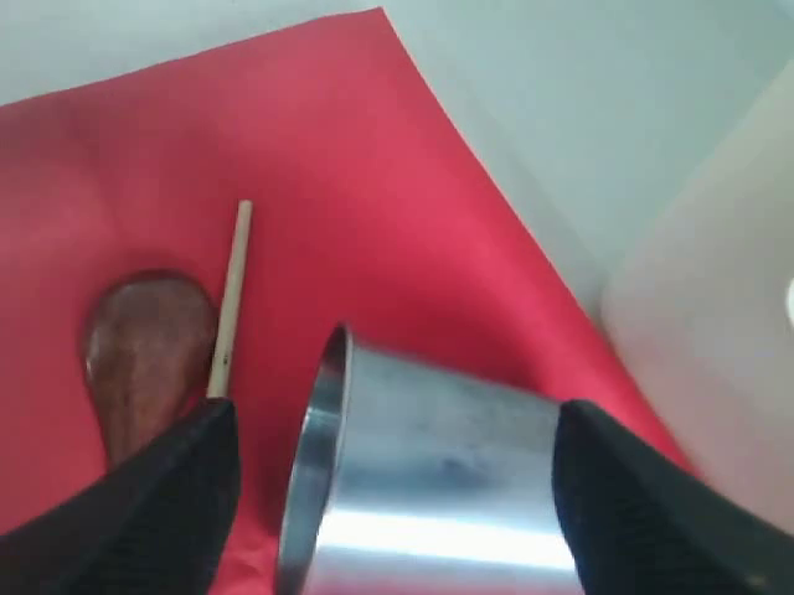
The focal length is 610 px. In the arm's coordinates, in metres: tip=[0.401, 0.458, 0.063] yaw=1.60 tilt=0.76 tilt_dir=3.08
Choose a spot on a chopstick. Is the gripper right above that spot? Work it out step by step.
Chopstick: at (236, 272)
Where the gripper would land: (392, 455)
Error right in the image ≈ -0.049 m
Error up in the image ≈ 0.068 m
Image right, in the arm's axes = (cos(yaw), sin(yaw)) = (cos(1.60), sin(1.60)) = (-0.029, 1.000)
Image up, in the arm's axes = (-sin(yaw), cos(yaw)) = (-1.000, -0.029)
Move = error right × image right + error up × image up = -0.049 × (-0.029, 1.000) + 0.068 × (-1.000, -0.029) = (-0.067, -0.051) m
Goal = tip + move = (0.401, 0.458) + (-0.067, -0.051) = (0.334, 0.407) m
Distance to move = √((-0.067)² + (-0.051)²) = 0.084 m
Lined up (within 0.02 m)? 0.084 ≥ 0.02, so no
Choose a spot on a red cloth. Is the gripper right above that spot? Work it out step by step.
Red cloth: at (385, 232)
Where the gripper would land: (392, 455)
Error right in the image ≈ 0.004 m
Error up in the image ≈ 0.089 m
Image right, in the arm's axes = (cos(yaw), sin(yaw)) = (cos(1.60), sin(1.60)) = (-0.029, 1.000)
Image up, in the arm's axes = (-sin(yaw), cos(yaw)) = (-1.000, -0.029)
Move = error right × image right + error up × image up = 0.004 × (-0.029, 1.000) + 0.089 × (-1.000, -0.029) = (-0.089, 0.001) m
Goal = tip + move = (0.401, 0.458) + (-0.089, 0.001) = (0.312, 0.459) m
Distance to move = √((-0.089)² + 0.001²) = 0.089 m
Lined up (within 0.02 m)? 0.089 ≥ 0.02, so no
